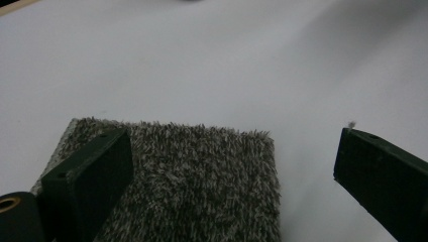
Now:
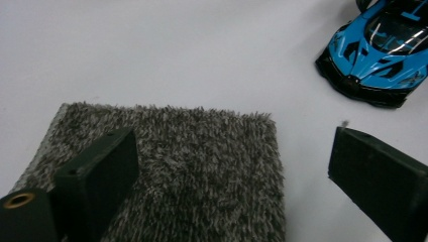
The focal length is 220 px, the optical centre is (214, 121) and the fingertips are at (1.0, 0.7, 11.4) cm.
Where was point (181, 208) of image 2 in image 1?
[180, 223]
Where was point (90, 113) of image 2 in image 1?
[97, 128]
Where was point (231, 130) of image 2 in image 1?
[230, 147]
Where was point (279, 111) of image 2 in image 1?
[278, 128]
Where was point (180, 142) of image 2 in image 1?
[181, 158]
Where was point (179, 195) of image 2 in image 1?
[178, 210]
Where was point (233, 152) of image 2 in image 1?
[232, 169]
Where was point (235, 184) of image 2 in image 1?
[233, 200]
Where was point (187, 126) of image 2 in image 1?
[188, 143]
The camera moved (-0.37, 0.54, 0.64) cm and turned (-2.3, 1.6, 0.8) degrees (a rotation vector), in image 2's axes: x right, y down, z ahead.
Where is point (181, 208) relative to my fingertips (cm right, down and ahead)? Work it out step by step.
Same point in image 1: (180, 223)
Lens distortion: small
Without the rotation = (180, 223) rotated by (2.3, -1.6, -0.8) degrees = (176, 213)
Shift in x = 176 - 181 = -5 px, too small to triangulate
Depth: about 10.9 cm
Right of the camera = (x - centre x) * depth / focal length = (181 - 214) * 10.9 / 220 = -1.6 cm
Down from the camera = (y - centre y) * depth / focal length = (208 - 121) * 10.9 / 220 = 4.3 cm
Offset = (right, down, depth) - fingertips = (-1.6, 4.3, 10.9) - (1.0, 0.7, 11.4) = (-2.6, 3.6, -0.5) cm
Is that point where the fingertips would close? no
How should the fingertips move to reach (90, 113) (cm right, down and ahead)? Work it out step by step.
Same point in image 1: (97, 128)
Lens distortion: small
Without the rotation = (97, 128) rotated by (2.3, -1.6, -0.8) degrees = (89, 121)
Shift in y = 121 - 113 = 8 px, too small to triangulate
Depth: about 13.9 cm
Right of the camera = (x - centre x) * depth / focal length = (90 - 214) * 13.9 / 220 = -7.8 cm
Down from the camera = (y - centre y) * depth / focal length = (113 - 121) * 13.9 / 220 = -0.5 cm
Offset = (right, down, depth) - fingertips = (-7.8, -0.5, 13.9) - (1.0, 0.7, 11.4) = (-8.8, -1.2, 2.5) cm
Is that point where the fingertips would close? no
